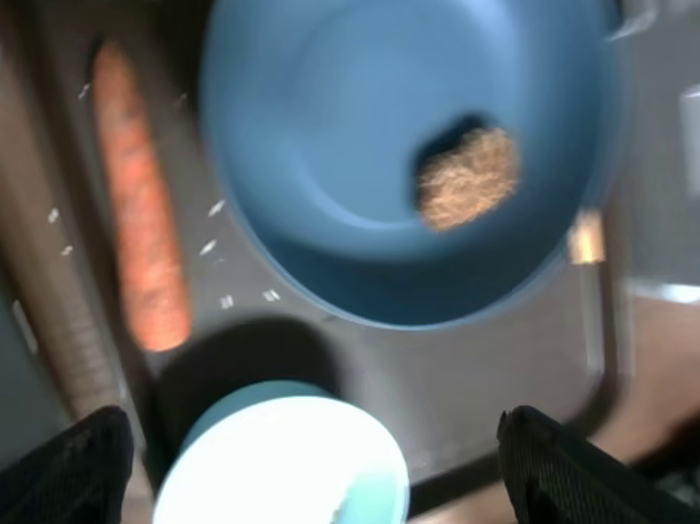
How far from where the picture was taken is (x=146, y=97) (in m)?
0.220

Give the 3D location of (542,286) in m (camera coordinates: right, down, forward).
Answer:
(0.118, 0.015, 0.317)

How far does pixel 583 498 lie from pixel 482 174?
0.211 m

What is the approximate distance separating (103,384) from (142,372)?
0.061 feet

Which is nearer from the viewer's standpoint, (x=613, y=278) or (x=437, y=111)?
(x=437, y=111)

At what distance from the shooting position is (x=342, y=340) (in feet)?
0.905

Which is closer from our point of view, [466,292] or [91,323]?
[91,323]

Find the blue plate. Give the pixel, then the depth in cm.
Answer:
(393, 120), 26.4 cm

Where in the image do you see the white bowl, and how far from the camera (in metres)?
(280, 464), 0.270 metres

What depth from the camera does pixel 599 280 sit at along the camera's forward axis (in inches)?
12.94

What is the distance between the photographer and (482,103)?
11.01 inches

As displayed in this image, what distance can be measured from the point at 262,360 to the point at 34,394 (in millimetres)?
109

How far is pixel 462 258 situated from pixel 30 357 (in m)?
0.221

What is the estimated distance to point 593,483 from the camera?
0.069 m

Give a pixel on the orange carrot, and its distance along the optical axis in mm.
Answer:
(139, 211), 209 mm

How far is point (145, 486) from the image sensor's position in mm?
253

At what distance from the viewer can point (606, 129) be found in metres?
0.255

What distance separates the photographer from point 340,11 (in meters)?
0.243

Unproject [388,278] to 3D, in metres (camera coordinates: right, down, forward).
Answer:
(0.020, 0.009, 0.267)

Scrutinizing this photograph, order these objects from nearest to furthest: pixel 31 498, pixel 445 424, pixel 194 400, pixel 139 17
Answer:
pixel 31 498 → pixel 139 17 → pixel 194 400 → pixel 445 424
